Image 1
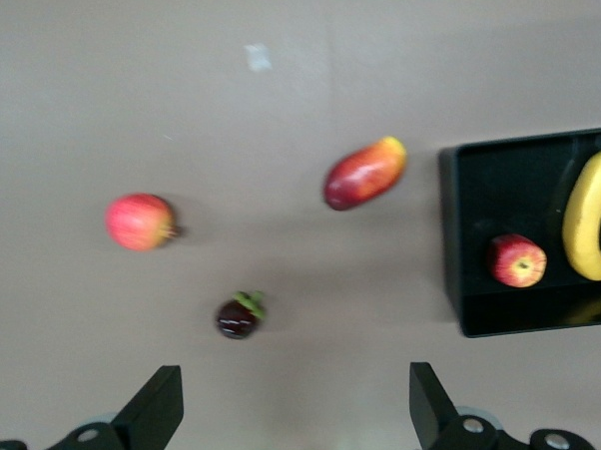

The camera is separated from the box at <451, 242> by 19.6 inches.
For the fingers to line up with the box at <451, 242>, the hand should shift 6.9 inches right.
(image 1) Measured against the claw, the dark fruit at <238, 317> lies left.
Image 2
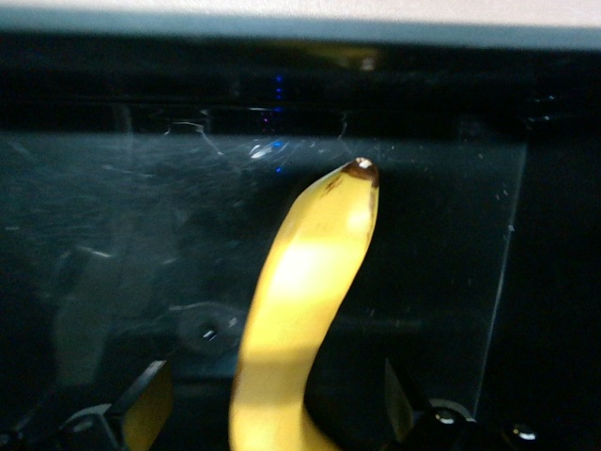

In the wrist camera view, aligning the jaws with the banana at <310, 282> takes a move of 0.5 inches right and 1.7 inches up.
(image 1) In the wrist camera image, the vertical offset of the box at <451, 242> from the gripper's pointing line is 0.5 inches up.
